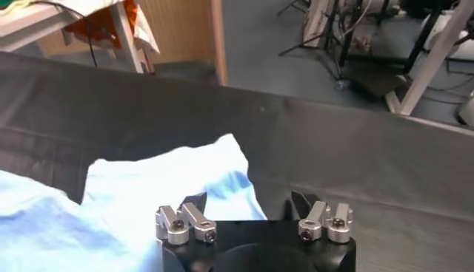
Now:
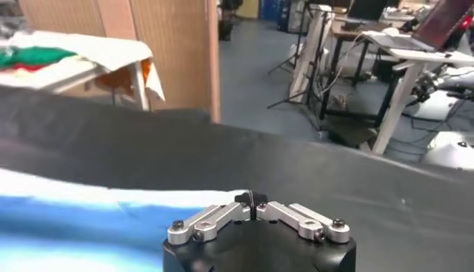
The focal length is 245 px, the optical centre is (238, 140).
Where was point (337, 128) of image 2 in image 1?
[360, 77]
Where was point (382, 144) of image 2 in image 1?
[415, 96]
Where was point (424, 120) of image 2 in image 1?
[462, 61]
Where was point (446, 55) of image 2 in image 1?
out of view
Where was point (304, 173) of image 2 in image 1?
[366, 189]
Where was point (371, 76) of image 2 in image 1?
[399, 11]
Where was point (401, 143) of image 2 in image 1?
[434, 90]
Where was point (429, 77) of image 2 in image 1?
out of view
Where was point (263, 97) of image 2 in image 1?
[273, 42]
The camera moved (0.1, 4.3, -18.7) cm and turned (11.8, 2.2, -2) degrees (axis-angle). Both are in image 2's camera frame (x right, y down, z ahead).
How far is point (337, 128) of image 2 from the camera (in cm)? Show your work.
Same point in image 1: (360, 77)
Lens distortion: small
Corrected for the turn = (360, 77) rotated by (-11.8, -2.2, 2) degrees = (346, 133)
Parallax in x = 346 - 337 = 9 px, too small to triangulate
Depth ≈ 209.0 cm
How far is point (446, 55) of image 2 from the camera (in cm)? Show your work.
Same point in image 1: out of view, so can't triangulate
Depth ≈ 119.6 cm
